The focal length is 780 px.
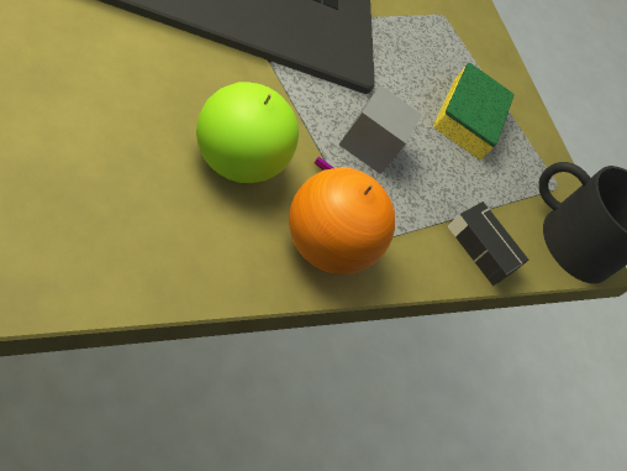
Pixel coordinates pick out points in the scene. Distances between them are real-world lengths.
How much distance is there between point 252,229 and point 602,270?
13.90 inches

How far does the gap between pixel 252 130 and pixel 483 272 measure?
25.8 centimetres

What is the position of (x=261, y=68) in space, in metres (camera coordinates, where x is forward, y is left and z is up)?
(0.725, 0.048, 0.154)

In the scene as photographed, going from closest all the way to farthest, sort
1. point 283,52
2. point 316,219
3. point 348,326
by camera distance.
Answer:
point 316,219 < point 283,52 < point 348,326

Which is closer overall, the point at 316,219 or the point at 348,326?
the point at 316,219

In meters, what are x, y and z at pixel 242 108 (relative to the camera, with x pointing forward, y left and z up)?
(0.588, 0.053, 0.095)

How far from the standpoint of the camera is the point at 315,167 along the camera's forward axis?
688 mm

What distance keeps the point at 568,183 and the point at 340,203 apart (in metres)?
0.369

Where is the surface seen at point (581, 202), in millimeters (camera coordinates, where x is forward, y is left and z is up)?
(730, -256, 32)

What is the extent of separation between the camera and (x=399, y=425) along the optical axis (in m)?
1.517

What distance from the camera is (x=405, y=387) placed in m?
1.570

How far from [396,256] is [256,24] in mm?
257

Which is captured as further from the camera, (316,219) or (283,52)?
(283,52)

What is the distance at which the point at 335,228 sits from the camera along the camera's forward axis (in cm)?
57.5

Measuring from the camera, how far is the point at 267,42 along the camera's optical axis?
2.382ft

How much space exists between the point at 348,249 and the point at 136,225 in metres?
0.156

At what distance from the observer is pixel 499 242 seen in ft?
2.302

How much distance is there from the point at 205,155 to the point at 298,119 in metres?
0.130

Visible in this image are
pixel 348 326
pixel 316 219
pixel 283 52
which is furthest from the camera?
pixel 348 326

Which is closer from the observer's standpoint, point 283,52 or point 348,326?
point 283,52

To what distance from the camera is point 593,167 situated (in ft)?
7.441

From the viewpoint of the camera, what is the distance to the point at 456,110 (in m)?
0.767

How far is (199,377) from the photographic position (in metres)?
1.397
